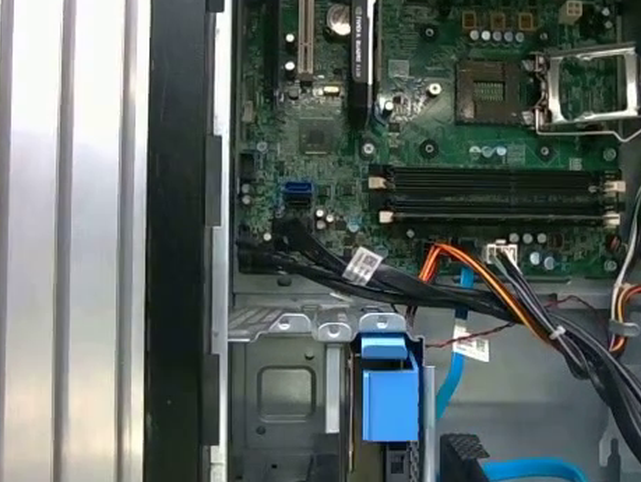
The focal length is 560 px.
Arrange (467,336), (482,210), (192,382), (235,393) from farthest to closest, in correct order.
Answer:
(235,393) > (482,210) > (467,336) > (192,382)

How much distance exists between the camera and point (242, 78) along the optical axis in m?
0.351

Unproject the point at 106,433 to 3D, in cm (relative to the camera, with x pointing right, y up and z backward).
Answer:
(-13.7, -12.4, -36.4)

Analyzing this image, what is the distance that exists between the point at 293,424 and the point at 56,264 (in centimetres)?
18.5

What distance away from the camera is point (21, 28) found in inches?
14.76

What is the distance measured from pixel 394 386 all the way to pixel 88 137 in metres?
0.273

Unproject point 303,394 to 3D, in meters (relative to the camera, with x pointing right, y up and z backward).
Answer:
(-0.010, -0.099, -0.359)

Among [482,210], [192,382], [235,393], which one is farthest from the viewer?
[235,393]

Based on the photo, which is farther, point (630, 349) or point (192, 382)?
point (630, 349)

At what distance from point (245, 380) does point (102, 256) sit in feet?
0.401

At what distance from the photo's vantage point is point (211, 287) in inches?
7.70

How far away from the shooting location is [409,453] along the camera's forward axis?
0.682ft

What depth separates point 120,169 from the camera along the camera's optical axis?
0.370m

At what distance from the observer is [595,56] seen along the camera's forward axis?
0.333 m

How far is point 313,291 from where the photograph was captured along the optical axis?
1.118 ft

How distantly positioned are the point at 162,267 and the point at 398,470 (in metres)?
0.116

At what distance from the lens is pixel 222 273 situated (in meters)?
0.196

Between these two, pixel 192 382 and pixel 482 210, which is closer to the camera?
pixel 192 382

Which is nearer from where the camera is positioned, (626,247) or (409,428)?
(409,428)

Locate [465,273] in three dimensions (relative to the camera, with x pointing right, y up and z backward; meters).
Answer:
(0.082, -0.018, -0.308)

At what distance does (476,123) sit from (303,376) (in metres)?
0.197

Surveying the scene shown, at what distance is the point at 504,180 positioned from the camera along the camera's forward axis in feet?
1.114

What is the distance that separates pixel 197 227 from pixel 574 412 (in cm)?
29.6
